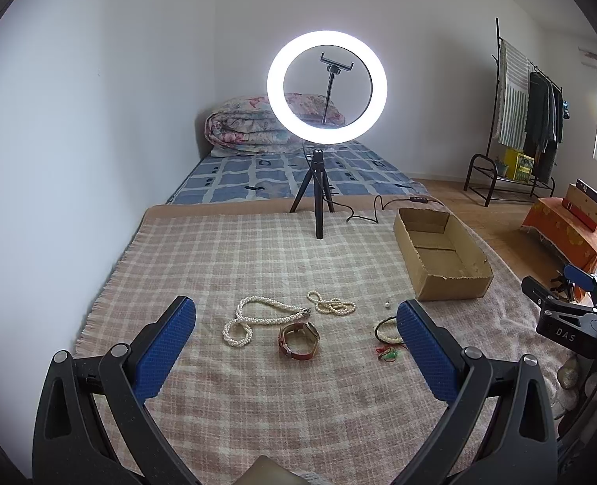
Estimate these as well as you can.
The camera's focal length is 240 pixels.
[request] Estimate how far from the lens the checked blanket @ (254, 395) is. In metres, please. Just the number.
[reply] 0.267
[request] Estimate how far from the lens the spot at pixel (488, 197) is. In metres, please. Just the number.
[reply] 1.518
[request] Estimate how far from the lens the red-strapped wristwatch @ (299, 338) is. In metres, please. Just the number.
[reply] 0.346
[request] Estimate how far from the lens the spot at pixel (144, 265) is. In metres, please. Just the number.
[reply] 0.453
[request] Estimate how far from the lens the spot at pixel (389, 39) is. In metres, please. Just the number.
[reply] 1.238
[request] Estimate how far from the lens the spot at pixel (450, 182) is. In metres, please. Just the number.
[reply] 1.948
